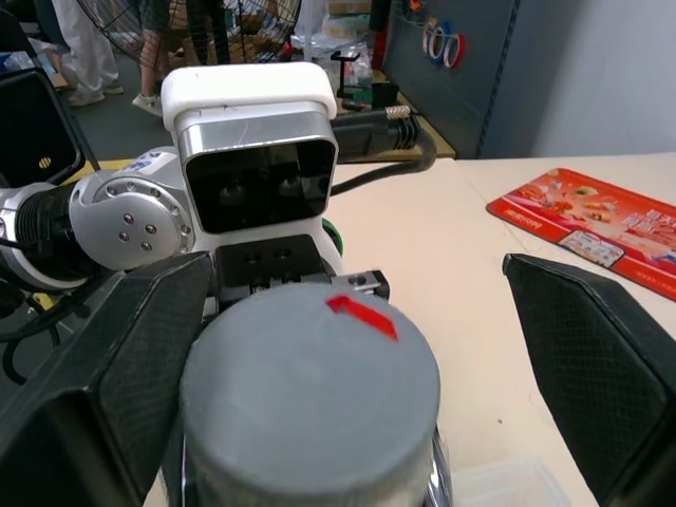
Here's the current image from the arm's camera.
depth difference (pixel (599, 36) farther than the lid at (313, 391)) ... 82 cm
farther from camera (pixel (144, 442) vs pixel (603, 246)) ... pixel (603, 246)
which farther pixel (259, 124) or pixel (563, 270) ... pixel (259, 124)
